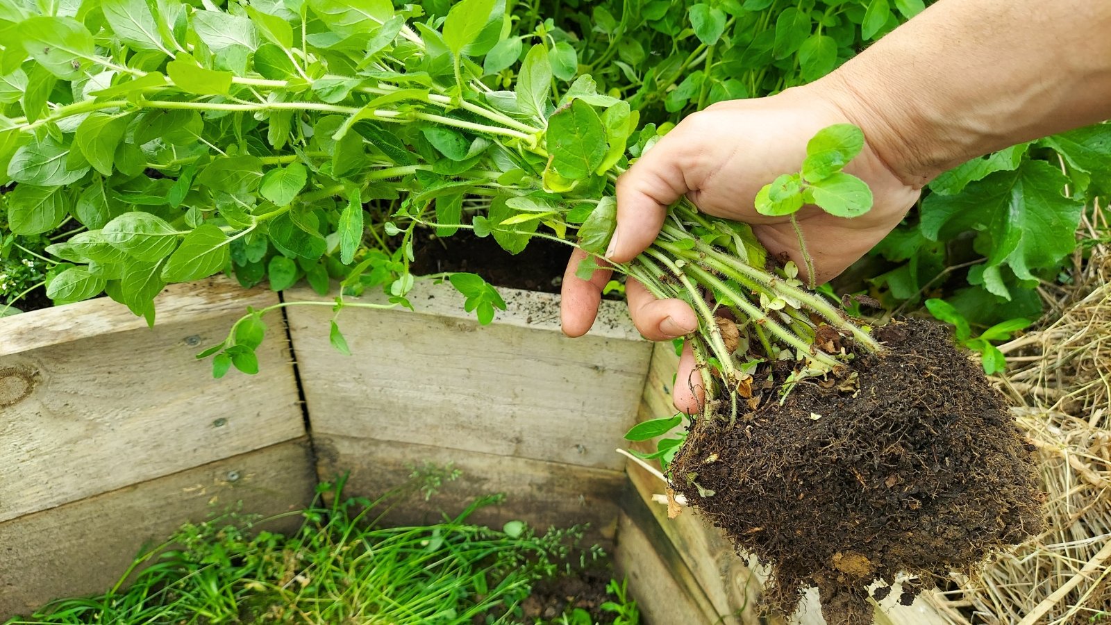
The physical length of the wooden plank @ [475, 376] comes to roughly 263 mm.
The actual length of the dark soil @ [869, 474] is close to 160 mm.
